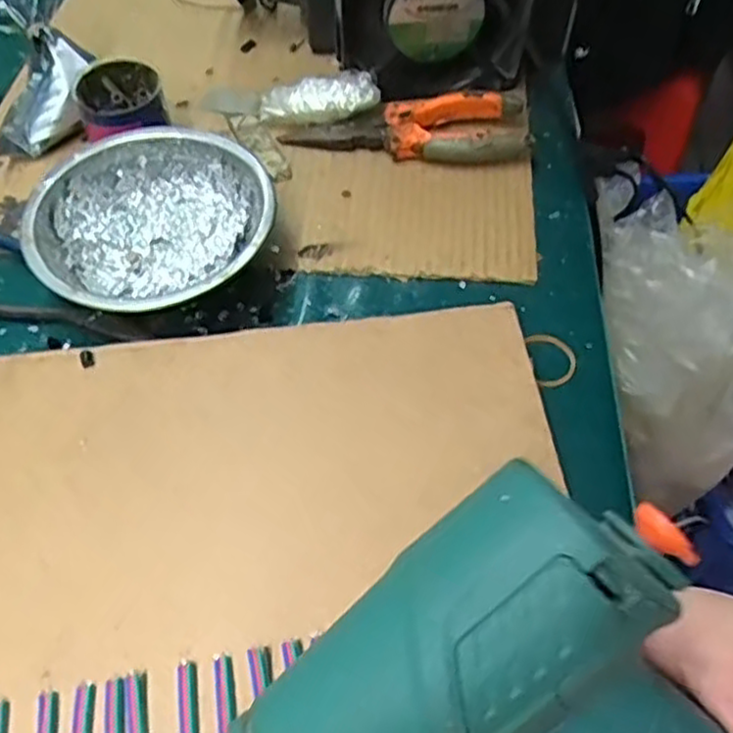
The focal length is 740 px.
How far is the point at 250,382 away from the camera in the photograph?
331 mm

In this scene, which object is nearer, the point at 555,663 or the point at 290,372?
the point at 555,663

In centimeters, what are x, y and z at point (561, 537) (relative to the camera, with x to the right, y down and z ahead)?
(3.5, 3.1, 13.5)

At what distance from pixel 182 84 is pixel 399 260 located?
0.732 feet

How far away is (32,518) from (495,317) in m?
0.216

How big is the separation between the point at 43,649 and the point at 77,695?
2.2 cm

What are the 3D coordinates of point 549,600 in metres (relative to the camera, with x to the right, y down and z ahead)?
(0.033, 0.042, 0.134)

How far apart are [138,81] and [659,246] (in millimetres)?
410

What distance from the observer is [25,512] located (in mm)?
294

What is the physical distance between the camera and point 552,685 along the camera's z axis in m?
0.136

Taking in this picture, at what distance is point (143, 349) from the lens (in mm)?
341

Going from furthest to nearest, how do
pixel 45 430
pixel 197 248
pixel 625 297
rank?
pixel 625 297
pixel 197 248
pixel 45 430

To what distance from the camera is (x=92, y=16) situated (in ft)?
1.886

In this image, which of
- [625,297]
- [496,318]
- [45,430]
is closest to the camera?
[45,430]

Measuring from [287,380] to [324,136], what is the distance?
0.207 meters

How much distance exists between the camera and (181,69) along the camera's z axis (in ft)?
1.717

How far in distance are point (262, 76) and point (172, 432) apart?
0.968ft

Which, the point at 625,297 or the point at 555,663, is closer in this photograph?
the point at 555,663

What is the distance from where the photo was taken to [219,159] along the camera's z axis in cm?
41.8

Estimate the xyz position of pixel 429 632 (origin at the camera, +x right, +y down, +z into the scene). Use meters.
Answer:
(0.012, 0.050, 0.140)

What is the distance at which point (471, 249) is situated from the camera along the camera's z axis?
16.36 inches

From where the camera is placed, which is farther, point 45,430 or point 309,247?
point 309,247

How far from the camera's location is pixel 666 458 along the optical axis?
1.795 feet
